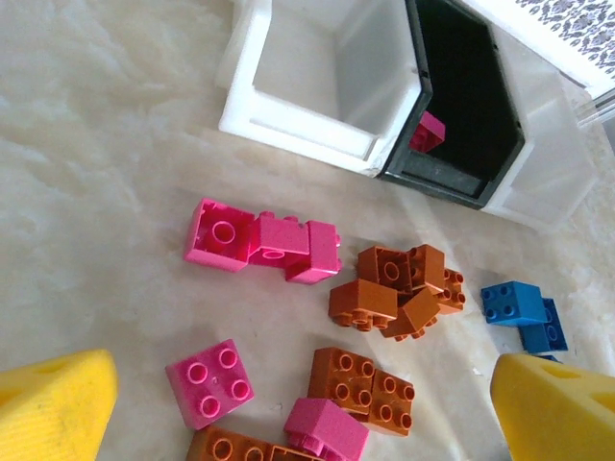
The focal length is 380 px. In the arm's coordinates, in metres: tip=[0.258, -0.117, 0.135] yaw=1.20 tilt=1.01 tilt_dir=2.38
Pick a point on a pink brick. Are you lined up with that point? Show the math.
Pink brick: pixel (209, 383)
Spot straight below the gripper: (185, 389)
Gap right in the picture: about 0.012 m
Gap up in the picture: about 0.003 m
Picture right, in the arm's axes = (cos(yaw), sin(yaw)) = (cos(1.20), sin(1.20)) = (0.362, 0.932)
Picture up, in the arm's axes = (-sin(yaw), cos(yaw)) = (-0.932, 0.362)
Move = gap right * picture right + gap up * picture up = 0.012 * (0.362, 0.932) + 0.003 * (-0.932, 0.362) = (0.002, 0.012) m
Target = tip + move = (0.258, -0.117) + (0.002, 0.012) = (0.260, -0.105) m
Length of the move = sqrt(0.002^2 + 0.012^2) = 0.012 m
Lined up (within 0.02 m)? 0.012 < 0.02, so yes
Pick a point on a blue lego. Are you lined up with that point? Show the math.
Blue lego: pixel (511, 303)
Spot straight below the gripper: (185, 389)
Gap right in the picture: about 0.257 m
Gap up in the picture: about 0.076 m
Picture right, in the arm's axes = (cos(yaw), sin(yaw)) = (cos(1.20), sin(1.20)) = (0.362, 0.932)
Picture up, in the arm's axes = (-sin(yaw), cos(yaw)) = (-0.932, 0.362)
Move = gap right * picture right + gap up * picture up = 0.257 * (0.362, 0.932) + 0.076 * (-0.932, 0.362) = (0.022, 0.267) m
Target = tip + move = (0.258, -0.117) + (0.022, 0.267) = (0.280, 0.150) m
Length of the move = sqrt(0.022^2 + 0.267^2) = 0.268 m
Lined up (within 0.02 m)? 0.268 >= 0.02, so no
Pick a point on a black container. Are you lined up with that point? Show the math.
Black container: pixel (462, 172)
Spot straight below the gripper: (185, 389)
Gap right in the picture: about 0.194 m
Gap up in the picture: about 0.172 m
Picture right, in the arm's axes = (cos(yaw), sin(yaw)) = (cos(1.20), sin(1.20)) = (0.362, 0.932)
Picture up, in the arm's axes = (-sin(yaw), cos(yaw)) = (-0.932, 0.362)
Move = gap right * picture right + gap up * picture up = 0.194 * (0.362, 0.932) + 0.172 * (-0.932, 0.362) = (-0.090, 0.243) m
Target = tip + move = (0.258, -0.117) + (-0.090, 0.243) = (0.168, 0.126) m
Length of the move = sqrt((-0.090)^2 + 0.243^2) = 0.259 m
Lined up (within 0.02 m)? 0.259 >= 0.02, so no
